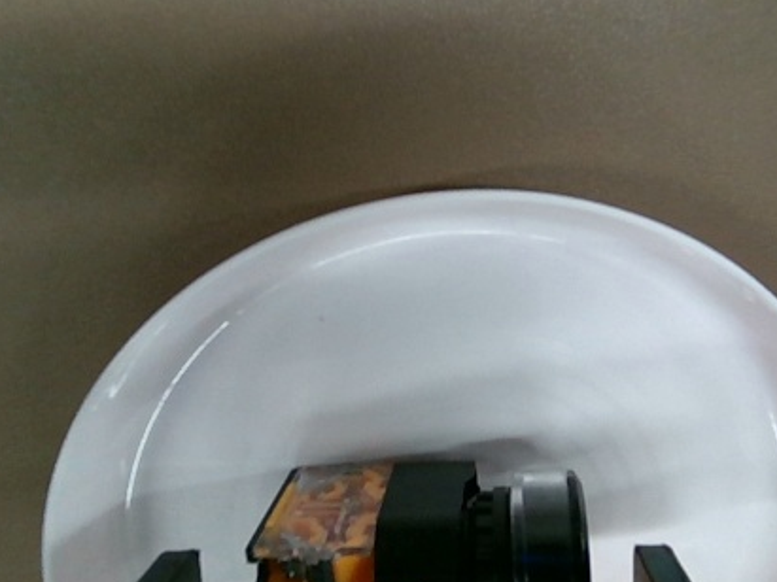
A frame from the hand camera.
Question: how far do I still have to push forward to be even with the white plate at x=509, y=329
Answer: around 0.5 centimetres

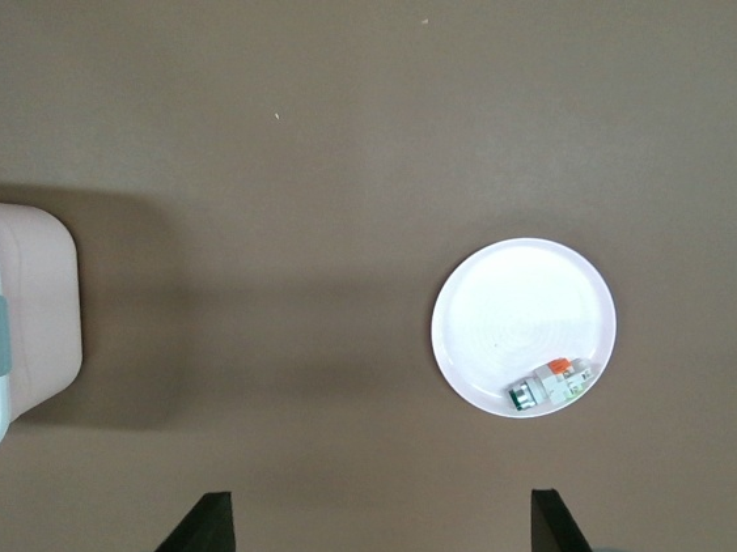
Question: how far do I still have to push forward to be even with the white plate at x=524, y=304
Answer: around 35.9 centimetres

